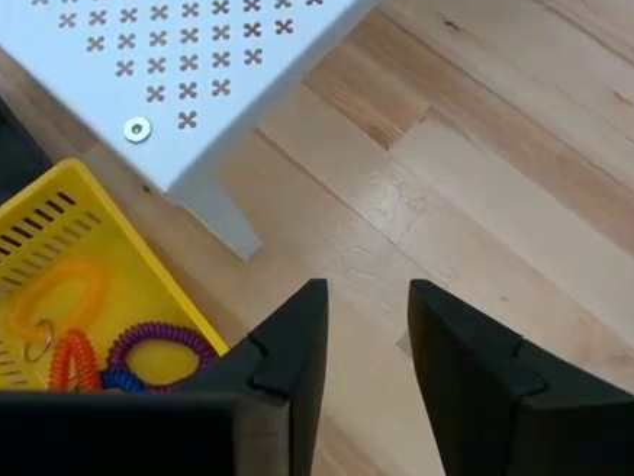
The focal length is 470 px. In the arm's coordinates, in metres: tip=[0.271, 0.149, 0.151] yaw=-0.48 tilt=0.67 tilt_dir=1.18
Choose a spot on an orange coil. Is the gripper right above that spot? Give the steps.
Orange coil: pixel (73, 346)
Spot straight below the gripper: (361, 338)
Error right in the picture ≈ -0.152 m
Error up in the picture ≈ -0.006 m
Picture right, in the arm's axes = (cos(yaw), sin(yaw)) = (cos(-0.48), sin(-0.48)) = (0.887, -0.462)
Picture up, in the arm's axes = (-sin(yaw), cos(yaw)) = (0.462, 0.887)
Move = error right · picture right + error up · picture up = -0.152 · (0.887, -0.462) + (-0.006) · (0.462, 0.887) = (-0.138, 0.065) m
New position = tip + move = (0.271, 0.149) + (-0.138, 0.065) = (0.133, 0.214) m
Length of the move = √((-0.138)² + 0.065²) = 0.153 m
Lined up (within 0.02 m)? 0.153 ≥ 0.02, so no
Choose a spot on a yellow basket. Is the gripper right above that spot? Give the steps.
Yellow basket: pixel (60, 224)
Spot straight below the gripper: (361, 338)
Error right in the picture ≈ -0.171 m
Error up in the picture ≈ 0.061 m
Picture right, in the arm's axes = (cos(yaw), sin(yaw)) = (cos(-0.48), sin(-0.48)) = (0.887, -0.462)
Picture up, in the arm's axes = (-sin(yaw), cos(yaw)) = (0.462, 0.887)
Move = error right · picture right + error up · picture up = -0.171 · (0.887, -0.462) + 0.061 · (0.462, 0.887) = (-0.123, 0.133) m
New position = tip + move = (0.271, 0.149) + (-0.123, 0.133) = (0.148, 0.282) m
Length of the move = √((-0.123)² + 0.133²) = 0.181 m
Lined up (within 0.02 m)? 0.181 ≥ 0.02, so no
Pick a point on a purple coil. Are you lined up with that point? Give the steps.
Purple coil: pixel (186, 337)
Spot straight below the gripper: (361, 338)
Error right in the picture ≈ -0.098 m
Error up in the picture ≈ 0.000 m
Picture right, in the arm's axes = (cos(yaw), sin(yaw)) = (cos(-0.48), sin(-0.48)) = (0.887, -0.462)
Picture up, in the arm's axes = (-sin(yaw), cos(yaw)) = (0.462, 0.887)
Move = error right · picture right + error up · picture up = -0.098 · (0.887, -0.462) + 0.000 · (0.462, 0.887) = (-0.087, 0.045) m
New position = tip + move = (0.271, 0.149) + (-0.087, 0.045) = (0.184, 0.194) m
Length of the move = √((-0.087)² + 0.045²) = 0.098 m
Lined up (within 0.02 m)? 0.098 ≥ 0.02, so no
